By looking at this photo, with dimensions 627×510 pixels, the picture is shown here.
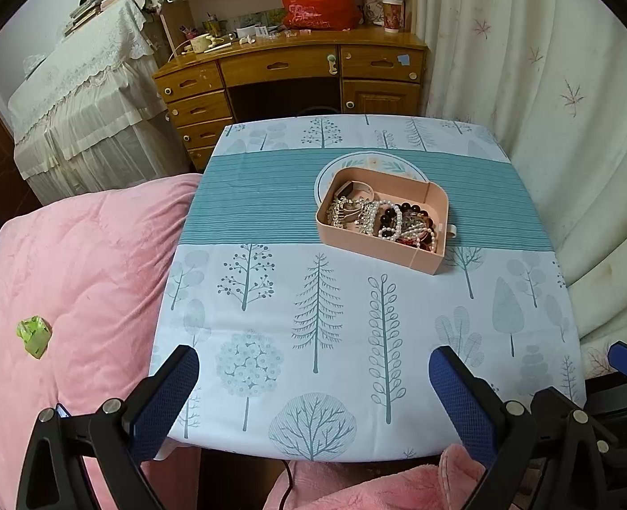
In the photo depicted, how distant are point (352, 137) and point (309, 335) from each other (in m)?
0.41

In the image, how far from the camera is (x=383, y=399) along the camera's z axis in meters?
0.28

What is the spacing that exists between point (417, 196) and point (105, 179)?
1.71 meters

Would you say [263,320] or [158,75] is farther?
[158,75]

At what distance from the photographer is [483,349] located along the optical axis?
29.3cm

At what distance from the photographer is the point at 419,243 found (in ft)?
1.17

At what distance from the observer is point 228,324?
1.137 ft

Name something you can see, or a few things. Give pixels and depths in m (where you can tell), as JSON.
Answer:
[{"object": "pink quilt", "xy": [67, 280]}, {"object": "pink jewelry box", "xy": [415, 258], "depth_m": 0.343}, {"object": "table", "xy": [312, 325], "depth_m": 0.337}, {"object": "green scrap", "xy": [34, 336]}, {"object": "curtain", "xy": [580, 124]}, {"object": "wooden desk", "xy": [290, 74], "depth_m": 0.952}]

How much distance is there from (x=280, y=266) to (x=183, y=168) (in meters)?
1.33

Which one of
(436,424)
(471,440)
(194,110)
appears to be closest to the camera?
(471,440)

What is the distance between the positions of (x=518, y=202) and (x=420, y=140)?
0.789ft

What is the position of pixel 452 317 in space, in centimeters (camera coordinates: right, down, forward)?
(18.3, 8.0, 32.1)

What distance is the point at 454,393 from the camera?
0.08m

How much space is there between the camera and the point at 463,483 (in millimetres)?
131

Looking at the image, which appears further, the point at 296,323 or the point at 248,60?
the point at 248,60

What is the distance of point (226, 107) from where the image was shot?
42.92 inches

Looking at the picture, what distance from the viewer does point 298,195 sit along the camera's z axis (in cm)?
45.5

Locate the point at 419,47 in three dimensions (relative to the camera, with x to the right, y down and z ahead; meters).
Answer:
(0.404, -0.804, 0.776)
